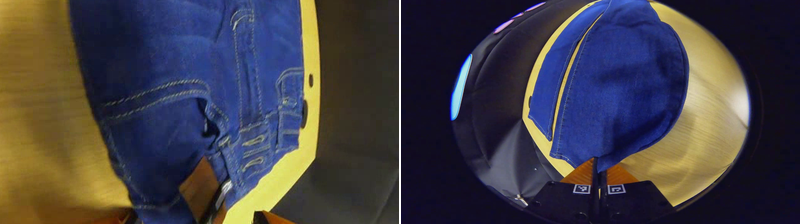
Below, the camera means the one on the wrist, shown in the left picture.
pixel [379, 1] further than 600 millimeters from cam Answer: No
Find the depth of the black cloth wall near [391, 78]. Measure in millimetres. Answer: 401 millimeters
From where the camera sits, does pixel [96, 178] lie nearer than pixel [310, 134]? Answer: Yes
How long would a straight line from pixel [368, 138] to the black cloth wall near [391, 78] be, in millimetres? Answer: 166 millimeters
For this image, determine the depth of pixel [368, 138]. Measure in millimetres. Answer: 472 millimeters
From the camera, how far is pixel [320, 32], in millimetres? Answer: 495 millimeters
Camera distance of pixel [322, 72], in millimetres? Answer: 525 millimeters
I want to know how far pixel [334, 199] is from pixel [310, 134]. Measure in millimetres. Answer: 258 millimeters
